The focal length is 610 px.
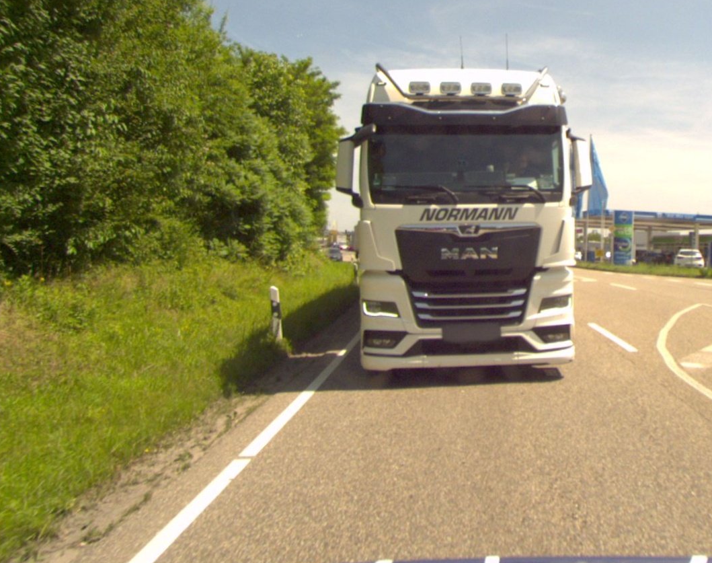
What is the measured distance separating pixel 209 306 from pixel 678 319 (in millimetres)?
10311

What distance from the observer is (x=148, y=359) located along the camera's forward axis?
9634 mm

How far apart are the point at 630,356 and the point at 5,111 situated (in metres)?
8.86

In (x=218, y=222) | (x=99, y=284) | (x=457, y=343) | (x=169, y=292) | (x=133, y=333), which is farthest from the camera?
(x=218, y=222)

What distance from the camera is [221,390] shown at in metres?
7.46

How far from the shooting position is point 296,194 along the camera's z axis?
25.4m

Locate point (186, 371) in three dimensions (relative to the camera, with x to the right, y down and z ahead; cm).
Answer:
(-206, 116, 881)

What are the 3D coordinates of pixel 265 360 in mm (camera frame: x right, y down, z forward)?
(-1143, 1110, 9280)

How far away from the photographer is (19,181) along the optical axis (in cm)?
975

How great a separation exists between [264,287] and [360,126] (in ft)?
42.9

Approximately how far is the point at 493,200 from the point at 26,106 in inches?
259

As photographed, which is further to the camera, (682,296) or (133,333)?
(682,296)

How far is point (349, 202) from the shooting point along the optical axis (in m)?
7.06

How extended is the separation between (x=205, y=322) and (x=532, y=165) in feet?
24.8

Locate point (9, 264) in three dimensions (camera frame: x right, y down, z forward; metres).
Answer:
(-4.98, -0.29, 10.67)

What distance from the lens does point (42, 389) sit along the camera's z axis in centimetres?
778

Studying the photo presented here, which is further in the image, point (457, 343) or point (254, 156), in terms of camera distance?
point (254, 156)

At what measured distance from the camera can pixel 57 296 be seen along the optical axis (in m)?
9.80

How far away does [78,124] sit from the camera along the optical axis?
10.4 metres

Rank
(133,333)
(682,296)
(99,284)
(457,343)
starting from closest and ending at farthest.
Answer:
(457,343), (133,333), (99,284), (682,296)

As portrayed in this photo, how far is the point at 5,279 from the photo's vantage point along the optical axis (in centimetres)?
1001

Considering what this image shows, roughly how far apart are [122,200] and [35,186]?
103 inches
